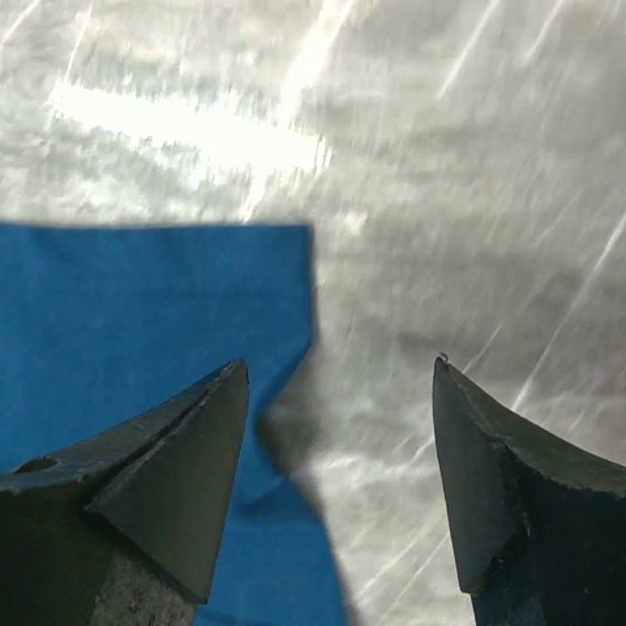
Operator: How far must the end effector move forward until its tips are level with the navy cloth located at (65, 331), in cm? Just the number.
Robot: 4.0
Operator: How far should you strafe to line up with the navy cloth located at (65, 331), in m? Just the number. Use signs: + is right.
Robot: -0.110
